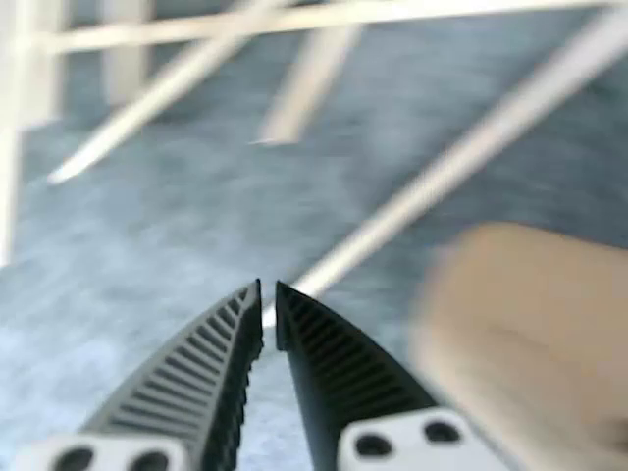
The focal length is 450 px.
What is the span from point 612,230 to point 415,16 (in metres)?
0.083

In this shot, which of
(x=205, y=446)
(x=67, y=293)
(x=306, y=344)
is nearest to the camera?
(x=205, y=446)

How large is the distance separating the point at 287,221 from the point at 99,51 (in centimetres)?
6.6

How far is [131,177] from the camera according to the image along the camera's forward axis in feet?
0.417

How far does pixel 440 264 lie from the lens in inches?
5.29

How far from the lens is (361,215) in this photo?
0.128 meters

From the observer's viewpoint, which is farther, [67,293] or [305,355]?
[67,293]

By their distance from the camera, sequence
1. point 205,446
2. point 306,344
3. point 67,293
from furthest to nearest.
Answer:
point 67,293, point 306,344, point 205,446

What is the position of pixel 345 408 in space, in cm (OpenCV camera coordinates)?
(0.8, 3.3, 8.5)

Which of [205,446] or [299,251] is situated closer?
[205,446]

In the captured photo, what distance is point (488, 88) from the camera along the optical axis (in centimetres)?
11.3

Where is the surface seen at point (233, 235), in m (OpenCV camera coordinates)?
(-0.022, 0.001, 0.133)

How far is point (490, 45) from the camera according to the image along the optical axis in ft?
0.360

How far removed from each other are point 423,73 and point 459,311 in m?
0.071

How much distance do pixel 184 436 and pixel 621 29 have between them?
0.434 feet

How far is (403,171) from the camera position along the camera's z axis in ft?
0.403

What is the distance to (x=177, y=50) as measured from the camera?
4.44 inches

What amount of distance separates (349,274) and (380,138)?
42 millimetres

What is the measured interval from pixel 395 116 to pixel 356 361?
2.48 inches

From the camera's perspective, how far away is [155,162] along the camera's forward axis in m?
0.125

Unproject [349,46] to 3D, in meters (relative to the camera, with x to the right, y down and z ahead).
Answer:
(0.011, -0.046, 0.111)

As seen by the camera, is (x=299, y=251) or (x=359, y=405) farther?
(x=299, y=251)

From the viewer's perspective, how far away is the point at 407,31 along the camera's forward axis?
0.109 metres
